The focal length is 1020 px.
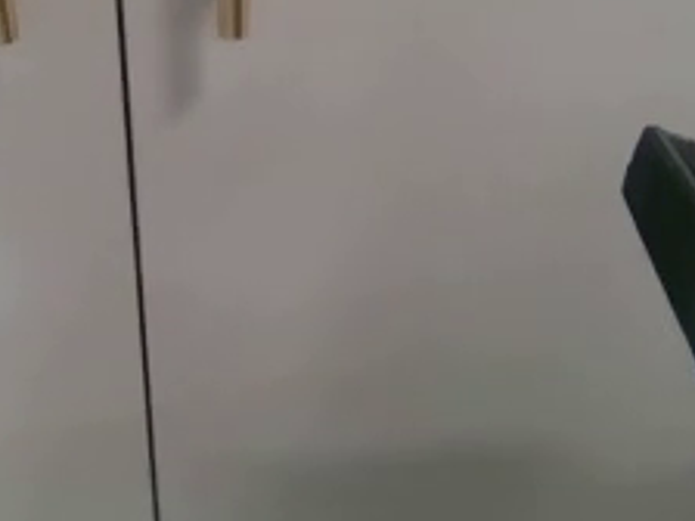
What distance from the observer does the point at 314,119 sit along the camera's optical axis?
0.396 meters

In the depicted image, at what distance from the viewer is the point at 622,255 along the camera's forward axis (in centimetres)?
47.9

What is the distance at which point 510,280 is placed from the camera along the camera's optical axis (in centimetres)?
47.8

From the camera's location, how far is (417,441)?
554mm

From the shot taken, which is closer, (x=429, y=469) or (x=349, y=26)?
(x=349, y=26)

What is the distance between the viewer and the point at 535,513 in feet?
2.027

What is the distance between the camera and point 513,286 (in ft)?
1.581

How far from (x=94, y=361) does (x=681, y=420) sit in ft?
1.038

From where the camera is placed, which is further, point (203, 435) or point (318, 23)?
point (203, 435)

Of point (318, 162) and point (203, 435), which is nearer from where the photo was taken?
point (318, 162)

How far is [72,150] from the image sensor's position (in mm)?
386

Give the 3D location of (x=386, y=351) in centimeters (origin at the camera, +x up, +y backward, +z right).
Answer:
(-4.4, -49.9, 1.7)

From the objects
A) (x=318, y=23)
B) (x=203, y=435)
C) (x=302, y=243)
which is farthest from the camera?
(x=203, y=435)

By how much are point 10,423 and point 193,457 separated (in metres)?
0.100

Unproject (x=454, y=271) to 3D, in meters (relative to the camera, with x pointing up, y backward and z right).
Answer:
(-0.004, -0.468, 0.046)

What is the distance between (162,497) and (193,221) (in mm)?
203

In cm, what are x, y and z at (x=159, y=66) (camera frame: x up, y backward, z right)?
(7.3, -36.8, -7.1)

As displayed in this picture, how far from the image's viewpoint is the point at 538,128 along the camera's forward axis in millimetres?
420

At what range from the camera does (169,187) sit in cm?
40.8

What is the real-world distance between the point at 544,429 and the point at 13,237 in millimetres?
303

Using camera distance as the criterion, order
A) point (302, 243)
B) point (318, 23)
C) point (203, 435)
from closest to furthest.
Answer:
point (318, 23), point (302, 243), point (203, 435)

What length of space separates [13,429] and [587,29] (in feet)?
1.081

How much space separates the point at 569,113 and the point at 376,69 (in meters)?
0.084
